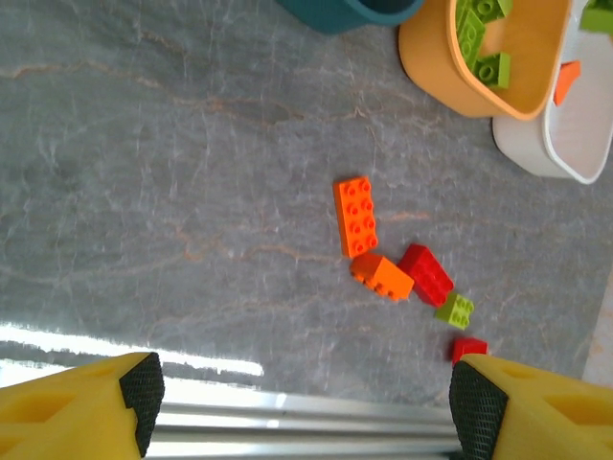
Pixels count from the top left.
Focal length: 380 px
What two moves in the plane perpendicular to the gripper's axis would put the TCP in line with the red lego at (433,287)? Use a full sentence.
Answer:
The gripper should go 12.4 cm to the right and 13.8 cm down.
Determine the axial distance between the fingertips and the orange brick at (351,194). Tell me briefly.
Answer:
22.0 cm or so.
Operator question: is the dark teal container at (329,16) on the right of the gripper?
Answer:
Yes
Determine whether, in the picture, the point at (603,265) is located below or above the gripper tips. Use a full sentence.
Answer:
In the picture, the point at (603,265) is above the gripper tips.
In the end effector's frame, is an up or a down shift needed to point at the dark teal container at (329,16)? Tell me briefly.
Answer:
It's up in the gripper's frame.
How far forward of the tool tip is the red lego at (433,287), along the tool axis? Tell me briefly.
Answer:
About 23.9 cm along the axis.
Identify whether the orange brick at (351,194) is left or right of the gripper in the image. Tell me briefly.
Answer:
Hmm, right.
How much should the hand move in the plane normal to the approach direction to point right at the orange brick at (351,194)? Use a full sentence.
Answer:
It's 3.6 cm to the right and 3.4 cm down in the gripper's frame.
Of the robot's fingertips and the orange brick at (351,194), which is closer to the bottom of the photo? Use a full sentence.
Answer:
The robot's fingertips are nearer the bottom of the photo than the orange brick at (351,194).
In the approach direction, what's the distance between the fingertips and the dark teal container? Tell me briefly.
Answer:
21.6 cm more.
